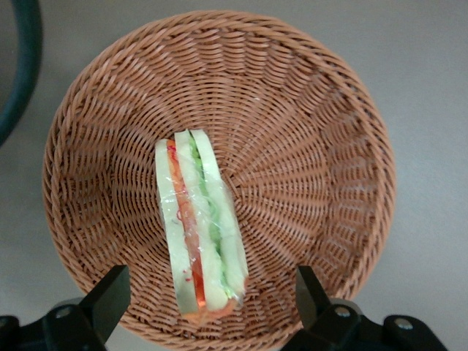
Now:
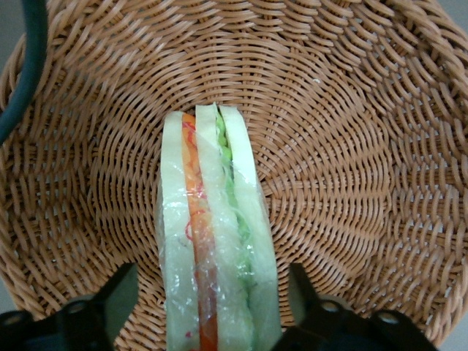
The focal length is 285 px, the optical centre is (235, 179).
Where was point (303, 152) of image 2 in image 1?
[256, 151]
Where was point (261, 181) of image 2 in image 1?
[230, 177]
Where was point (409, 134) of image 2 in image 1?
[330, 125]
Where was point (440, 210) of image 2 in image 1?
[358, 175]
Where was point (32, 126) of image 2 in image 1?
[70, 167]
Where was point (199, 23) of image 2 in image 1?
[168, 75]
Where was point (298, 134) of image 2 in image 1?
[250, 139]
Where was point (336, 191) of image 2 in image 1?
[285, 175]
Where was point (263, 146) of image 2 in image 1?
[227, 152]
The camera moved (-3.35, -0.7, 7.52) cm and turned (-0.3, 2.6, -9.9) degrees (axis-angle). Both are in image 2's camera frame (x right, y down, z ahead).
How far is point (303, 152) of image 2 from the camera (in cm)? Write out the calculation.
Match in image 1: (256, 151)
Lens distortion: small
With the camera's turn undone = (256, 151) rotated by (0.3, -2.6, 9.9) degrees = (248, 152)
Shift in x = 248 - 303 = -55 px
Pixels from centre = 248 - 235 = 13 px
Depth = (focal length × move right - pixels from centre × move ahead) / shift = (285 × (-3.35) - 13 × 7.52) / (-55) = (-954.75 - 97.76) / (-55) = -1052.51 / (-55) = 19.1 cm
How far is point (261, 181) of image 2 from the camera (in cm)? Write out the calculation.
Match in image 1: (230, 177)
Lens distortion: small
With the camera's turn undone = (230, 177) rotated by (0.3, -2.6, 9.9) degrees = (218, 174)
Shift in x = 218 - 261 = -43 px
Pixels from centre = 218 - 235 = -17 px
Depth = (focal length × move right - pixels from centre × move ahead) / shift = (285 × (-3.35) - (-17) × 7.52) / (-43) = (-954.75 - (-127.84)) / (-43) = -826.91 / (-43) = 19.2 cm
